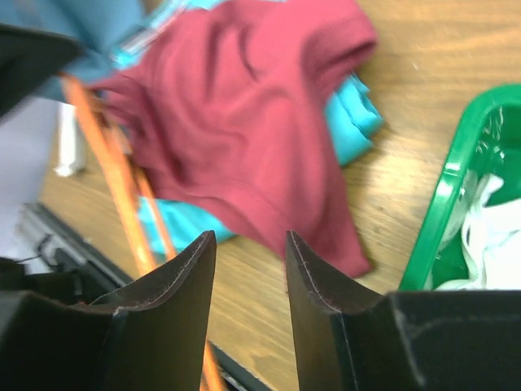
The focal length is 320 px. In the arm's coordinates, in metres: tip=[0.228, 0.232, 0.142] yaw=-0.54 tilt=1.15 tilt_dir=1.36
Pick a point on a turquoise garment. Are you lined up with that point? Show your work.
Turquoise garment: pixel (353, 118)
Where the gripper would land, going straight down: (344, 243)
Gap right in the image: about 0.020 m
Gap up in the image: about 0.089 m
Image right, in the arm's axes = (cos(yaw), sin(yaw)) = (cos(-0.54), sin(-0.54)) = (0.858, -0.514)
Image up, in the arm's axes = (-sin(yaw), cos(yaw)) = (0.514, 0.858)
Move = gap right * image right + gap up * image up = 0.020 * (0.858, -0.514) + 0.089 * (0.514, 0.858) = (0.063, 0.066) m
Target = tip + move = (0.228, 0.232) + (0.063, 0.066) = (0.291, 0.298) m
Distance to move = sqrt(0.063^2 + 0.066^2) = 0.091 m
Lined up (within 0.02 m)? 0.091 >= 0.02, so no
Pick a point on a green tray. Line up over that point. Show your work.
Green tray: pixel (485, 147)
Where the gripper would land, going straight down: (344, 243)
Gap right in the image: about 0.095 m
Gap up in the image: about 0.051 m
Image right, in the arm's axes = (cos(yaw), sin(yaw)) = (cos(-0.54), sin(-0.54)) = (0.858, -0.514)
Image up, in the arm's axes = (-sin(yaw), cos(yaw)) = (0.514, 0.858)
Move = gap right * image right + gap up * image up = 0.095 * (0.858, -0.514) + 0.051 * (0.514, 0.858) = (0.108, -0.005) m
Target = tip + move = (0.228, 0.232) + (0.108, -0.005) = (0.336, 0.227) m
Distance to move = sqrt(0.108^2 + (-0.005)^2) = 0.108 m
Lined up already (within 0.02 m)? 0.108 >= 0.02, so no
